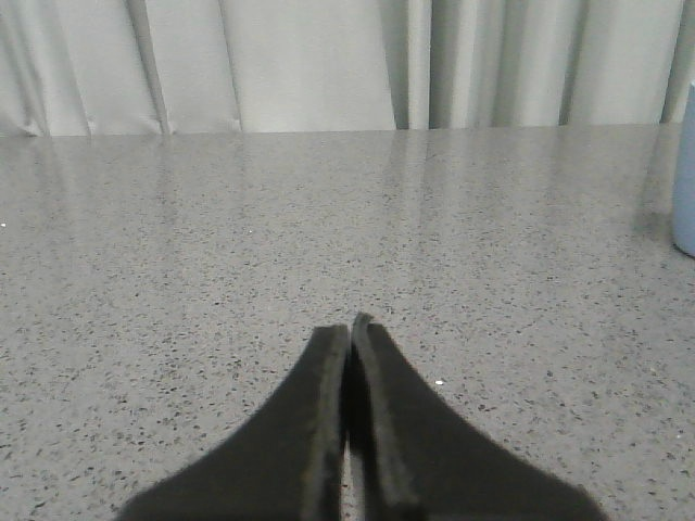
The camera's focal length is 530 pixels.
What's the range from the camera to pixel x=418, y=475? 6.0 cm.
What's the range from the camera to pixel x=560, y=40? 63.3 cm.
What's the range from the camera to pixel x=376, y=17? 59.5 cm.
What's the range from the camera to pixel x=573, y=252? 35.1 cm.
